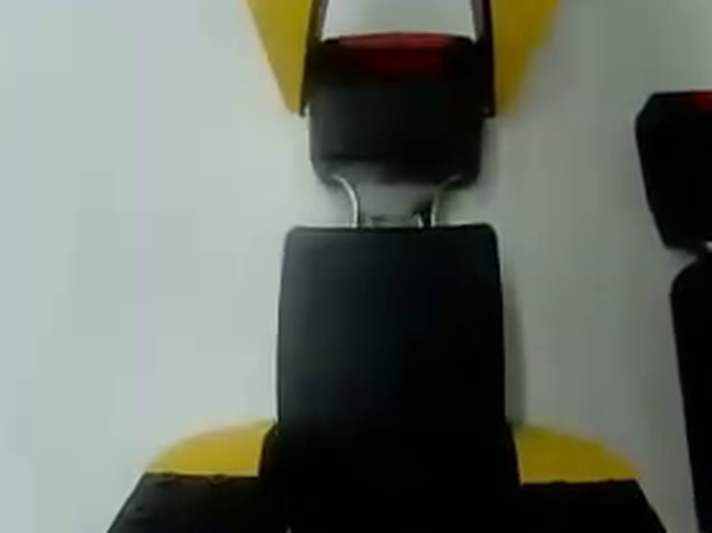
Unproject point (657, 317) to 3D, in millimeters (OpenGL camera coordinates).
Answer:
(85, -18, -138)

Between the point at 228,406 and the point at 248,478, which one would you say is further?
the point at 228,406

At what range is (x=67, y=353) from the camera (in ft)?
0.50

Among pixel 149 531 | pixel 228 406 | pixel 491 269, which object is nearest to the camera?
pixel 149 531

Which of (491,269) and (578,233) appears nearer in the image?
(491,269)

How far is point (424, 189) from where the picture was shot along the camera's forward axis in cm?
14.8

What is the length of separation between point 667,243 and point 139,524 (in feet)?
0.49

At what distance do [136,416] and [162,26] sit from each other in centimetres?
15.5

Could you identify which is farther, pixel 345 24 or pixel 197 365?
pixel 345 24

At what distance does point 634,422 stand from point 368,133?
0.11 meters

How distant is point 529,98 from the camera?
6.63 inches

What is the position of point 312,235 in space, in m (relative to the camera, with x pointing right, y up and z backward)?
(-0.010, 0.007, -0.128)

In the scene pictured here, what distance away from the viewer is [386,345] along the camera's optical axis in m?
0.11

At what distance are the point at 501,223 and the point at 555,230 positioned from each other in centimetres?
1.6

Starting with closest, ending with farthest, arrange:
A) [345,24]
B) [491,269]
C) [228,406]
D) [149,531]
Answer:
[149,531] → [491,269] → [228,406] → [345,24]

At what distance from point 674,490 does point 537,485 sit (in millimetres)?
67

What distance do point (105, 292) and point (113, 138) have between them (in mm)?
60

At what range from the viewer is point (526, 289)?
14.5 cm

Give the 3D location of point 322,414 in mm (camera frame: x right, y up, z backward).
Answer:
(-7, -30, -107)

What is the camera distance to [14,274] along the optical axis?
164 mm

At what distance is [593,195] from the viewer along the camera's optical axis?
0.503 ft

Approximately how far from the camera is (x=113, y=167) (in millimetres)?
176

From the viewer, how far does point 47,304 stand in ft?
0.52
